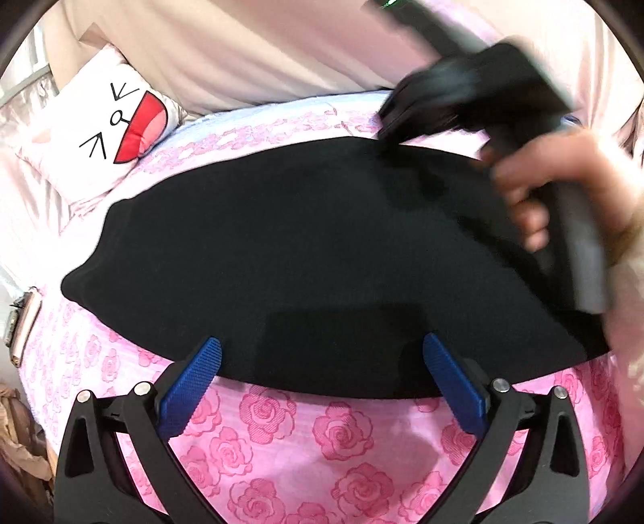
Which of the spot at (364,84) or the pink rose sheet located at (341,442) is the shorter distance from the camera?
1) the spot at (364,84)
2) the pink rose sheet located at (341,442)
2

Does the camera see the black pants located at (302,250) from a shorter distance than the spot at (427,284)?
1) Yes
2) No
2

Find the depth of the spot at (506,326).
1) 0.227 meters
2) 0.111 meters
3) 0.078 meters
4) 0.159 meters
2

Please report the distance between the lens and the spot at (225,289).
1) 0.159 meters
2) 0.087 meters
1

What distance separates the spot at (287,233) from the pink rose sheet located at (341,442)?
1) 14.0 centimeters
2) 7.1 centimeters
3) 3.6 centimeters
1

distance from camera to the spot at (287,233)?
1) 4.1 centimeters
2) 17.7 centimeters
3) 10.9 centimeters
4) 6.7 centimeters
2

